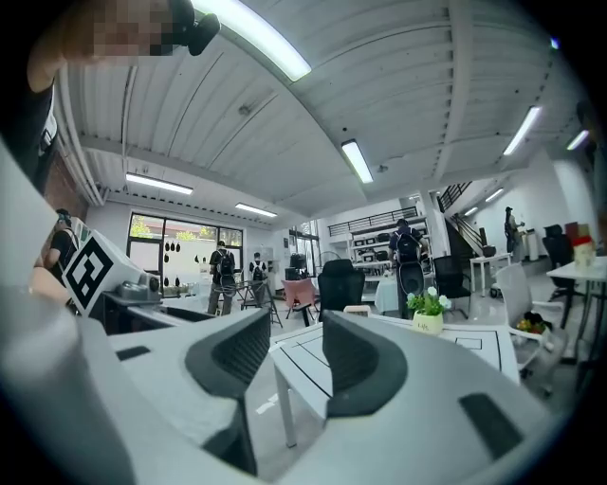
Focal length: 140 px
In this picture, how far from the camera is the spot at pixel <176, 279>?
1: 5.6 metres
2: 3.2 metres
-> 2
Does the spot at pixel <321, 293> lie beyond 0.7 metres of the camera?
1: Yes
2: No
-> 1
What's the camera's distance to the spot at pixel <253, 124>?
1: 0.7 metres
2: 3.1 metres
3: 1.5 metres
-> 3
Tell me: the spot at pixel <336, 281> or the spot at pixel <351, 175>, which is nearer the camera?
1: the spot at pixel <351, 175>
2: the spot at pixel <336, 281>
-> 2
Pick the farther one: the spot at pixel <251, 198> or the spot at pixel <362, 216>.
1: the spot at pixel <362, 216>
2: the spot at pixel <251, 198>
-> 1
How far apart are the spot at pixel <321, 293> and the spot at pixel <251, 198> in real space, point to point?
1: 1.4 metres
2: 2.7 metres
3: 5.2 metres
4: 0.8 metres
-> 2
